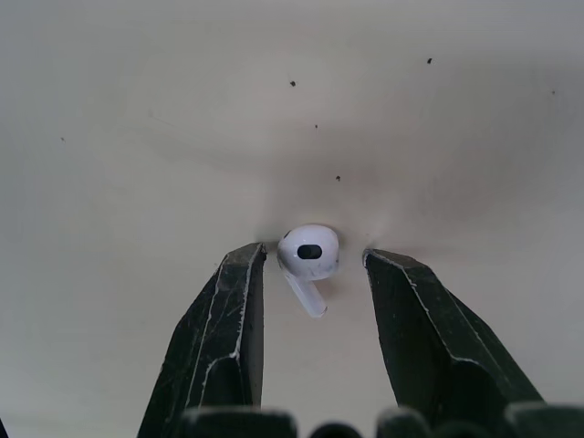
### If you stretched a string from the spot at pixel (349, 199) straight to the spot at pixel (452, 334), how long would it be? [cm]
Just about 4.6cm.

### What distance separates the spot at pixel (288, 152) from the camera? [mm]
Roughly 93mm.

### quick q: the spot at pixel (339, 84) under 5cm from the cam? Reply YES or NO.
NO

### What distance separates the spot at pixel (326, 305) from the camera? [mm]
About 112mm from the camera.

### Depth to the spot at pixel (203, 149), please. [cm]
That's 9.3cm.

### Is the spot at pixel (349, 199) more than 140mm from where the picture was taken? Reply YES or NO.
NO

